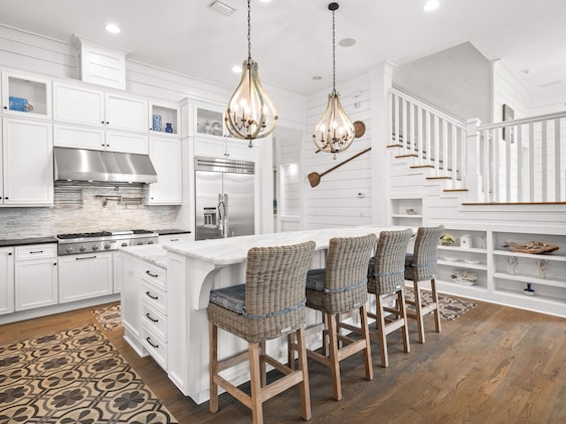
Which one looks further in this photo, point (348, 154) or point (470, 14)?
point (348, 154)

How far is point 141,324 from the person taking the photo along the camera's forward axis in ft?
8.98

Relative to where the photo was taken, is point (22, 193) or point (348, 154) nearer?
point (22, 193)

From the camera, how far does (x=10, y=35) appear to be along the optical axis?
157 inches

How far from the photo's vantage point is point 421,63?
6.17m

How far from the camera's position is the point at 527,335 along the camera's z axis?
3196 mm

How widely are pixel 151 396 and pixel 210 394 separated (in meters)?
0.47

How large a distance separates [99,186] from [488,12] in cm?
544

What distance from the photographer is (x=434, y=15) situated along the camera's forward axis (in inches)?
155

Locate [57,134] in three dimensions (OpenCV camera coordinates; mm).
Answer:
(-2746, -952, 4030)

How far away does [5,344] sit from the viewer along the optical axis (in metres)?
3.02

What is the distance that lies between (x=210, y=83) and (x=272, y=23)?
2113mm

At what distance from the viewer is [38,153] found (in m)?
3.91

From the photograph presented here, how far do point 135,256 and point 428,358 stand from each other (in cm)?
255

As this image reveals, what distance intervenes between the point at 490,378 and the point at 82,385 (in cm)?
288

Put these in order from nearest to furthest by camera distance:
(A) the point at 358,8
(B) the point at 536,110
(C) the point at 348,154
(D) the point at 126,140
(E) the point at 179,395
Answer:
(E) the point at 179,395 < (A) the point at 358,8 < (D) the point at 126,140 < (C) the point at 348,154 < (B) the point at 536,110

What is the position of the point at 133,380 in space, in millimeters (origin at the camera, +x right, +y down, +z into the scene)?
(-1069, 1200, 2383)

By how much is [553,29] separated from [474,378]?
4.93 m

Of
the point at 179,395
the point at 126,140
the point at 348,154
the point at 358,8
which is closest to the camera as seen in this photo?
the point at 179,395

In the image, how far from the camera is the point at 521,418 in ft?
6.47

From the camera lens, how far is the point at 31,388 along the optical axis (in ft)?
7.47

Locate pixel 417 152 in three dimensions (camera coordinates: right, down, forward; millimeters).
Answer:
(2263, -1008, 5588)
